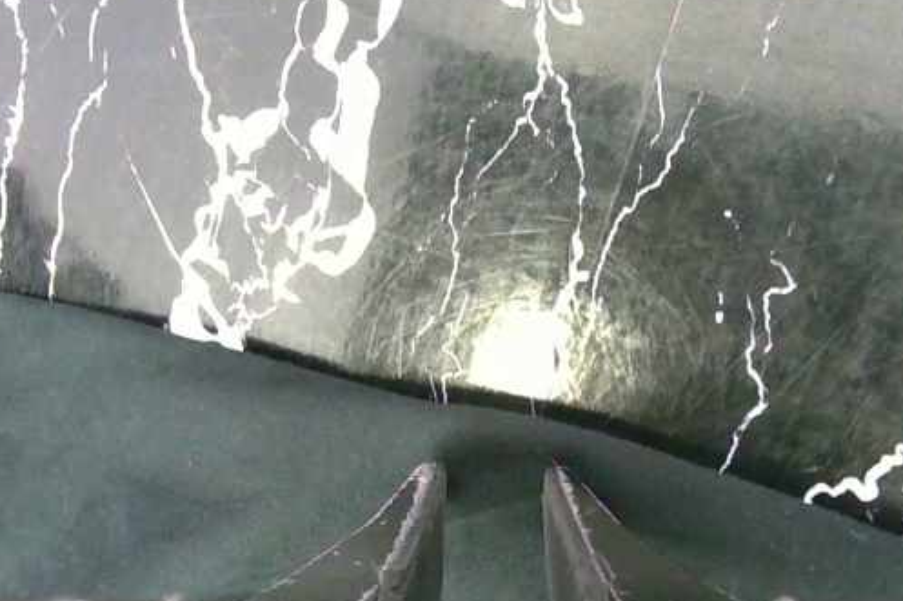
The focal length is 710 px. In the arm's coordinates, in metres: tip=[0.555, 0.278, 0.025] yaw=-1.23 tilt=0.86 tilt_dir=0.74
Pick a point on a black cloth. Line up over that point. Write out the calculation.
Black cloth: pixel (131, 436)
Spot straight below the gripper: (503, 476)
Offset right in the image ≈ -0.115 m
Offset up in the image ≈ 0.002 m
Image right, in the arm's axes = (cos(yaw), sin(yaw)) = (cos(-1.23), sin(-1.23)) = (0.334, -0.942)
Image up, in the arm's axes = (-sin(yaw), cos(yaw)) = (0.942, 0.334)
Move = offset right × image right + offset up × image up = -0.115 × (0.334, -0.942) + 0.002 × (0.942, 0.334) = (-0.037, 0.109) m
Goal = tip + move = (0.555, 0.278) + (-0.037, 0.109) = (0.518, 0.387) m
Distance to move = √((-0.037)² + 0.109²) = 0.115 m
Already lined up (within 0.02 m)? 0.115 ≥ 0.02, so no
